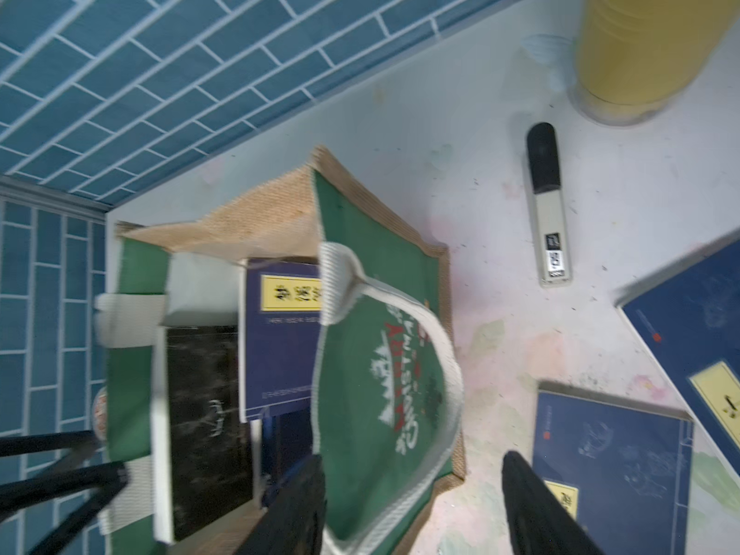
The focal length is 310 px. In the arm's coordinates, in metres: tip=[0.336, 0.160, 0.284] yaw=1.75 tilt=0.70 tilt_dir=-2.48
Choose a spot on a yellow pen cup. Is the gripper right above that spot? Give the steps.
Yellow pen cup: at (640, 52)
Going straight down, the gripper lands at: (495, 368)
Offset right in the picture ≈ 0.124 m
Offset up in the picture ≈ 0.232 m
Picture right, in the arm's axes = (cos(yaw), sin(yaw)) = (cos(1.75), sin(1.75)) = (-0.178, 0.984)
Picture up, in the arm's axes = (-sin(yaw), cos(yaw)) = (-0.984, -0.178)
Move = offset right * picture right + offset up * picture up = 0.124 * (-0.178, 0.984) + 0.232 * (-0.984, -0.178) = (-0.250, 0.081) m
Goal = tip + move = (0.336, 0.160) + (-0.250, 0.081) = (0.086, 0.241) m
Length of the move = sqrt((-0.250)^2 + 0.081^2) = 0.263 m
Lined up (within 0.02 m)? 0.263 >= 0.02, so no
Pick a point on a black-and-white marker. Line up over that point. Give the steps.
Black-and-white marker: at (549, 206)
Going straight down, the gripper lands at: (495, 368)
Offset right in the picture ≈ 0.061 m
Offset up in the picture ≈ 0.153 m
Picture right, in the arm's axes = (cos(yaw), sin(yaw)) = (cos(1.75), sin(1.75)) = (-0.178, 0.984)
Picture up, in the arm's axes = (-sin(yaw), cos(yaw)) = (-0.984, -0.178)
Move = offset right * picture right + offset up * picture up = 0.061 * (-0.178, 0.984) + 0.153 * (-0.984, -0.178) = (-0.161, 0.033) m
Goal = tip + move = (0.336, 0.160) + (-0.161, 0.033) = (0.175, 0.193) m
Length of the move = sqrt((-0.161)^2 + 0.033^2) = 0.164 m
Lined up before the move (within 0.02 m)? 0.164 >= 0.02, so no
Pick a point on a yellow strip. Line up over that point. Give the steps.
Yellow strip: at (291, 294)
Going straight down, the gripper lands at: (495, 368)
Offset right in the picture ≈ -0.166 m
Offset up in the picture ≈ 0.068 m
Picture right, in the arm's axes = (cos(yaw), sin(yaw)) = (cos(1.75), sin(1.75)) = (-0.178, 0.984)
Picture up, in the arm's axes = (-sin(yaw), cos(yaw)) = (-0.984, -0.178)
Move = offset right * picture right + offset up * picture up = -0.166 * (-0.178, 0.984) + 0.068 * (-0.984, -0.178) = (-0.037, -0.175) m
Goal = tip + move = (0.336, 0.160) + (-0.037, -0.175) = (0.299, -0.015) m
Length of the move = sqrt((-0.037)^2 + (-0.175)^2) = 0.179 m
Lined up before the move (within 0.02 m)? 0.179 >= 0.02, so no
